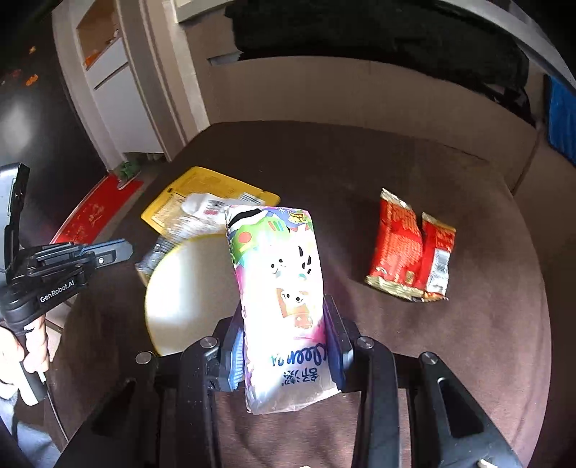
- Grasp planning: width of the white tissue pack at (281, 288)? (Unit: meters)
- 0.038 m
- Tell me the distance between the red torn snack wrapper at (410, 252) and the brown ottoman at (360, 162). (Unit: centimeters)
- 13.6 cm
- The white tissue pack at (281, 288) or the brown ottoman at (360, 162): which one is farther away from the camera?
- the brown ottoman
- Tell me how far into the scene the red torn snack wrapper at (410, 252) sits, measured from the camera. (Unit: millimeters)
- 146 mm
